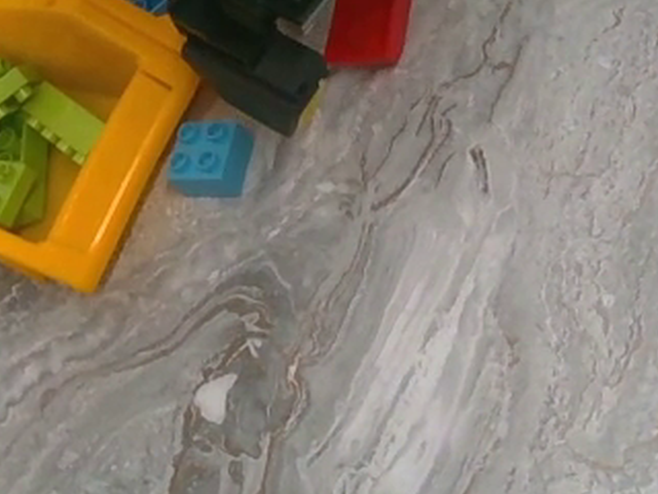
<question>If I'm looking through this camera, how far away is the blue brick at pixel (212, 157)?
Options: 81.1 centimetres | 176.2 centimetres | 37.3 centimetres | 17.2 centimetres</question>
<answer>37.3 centimetres</answer>
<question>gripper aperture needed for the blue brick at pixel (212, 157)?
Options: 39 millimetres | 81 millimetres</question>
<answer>39 millimetres</answer>
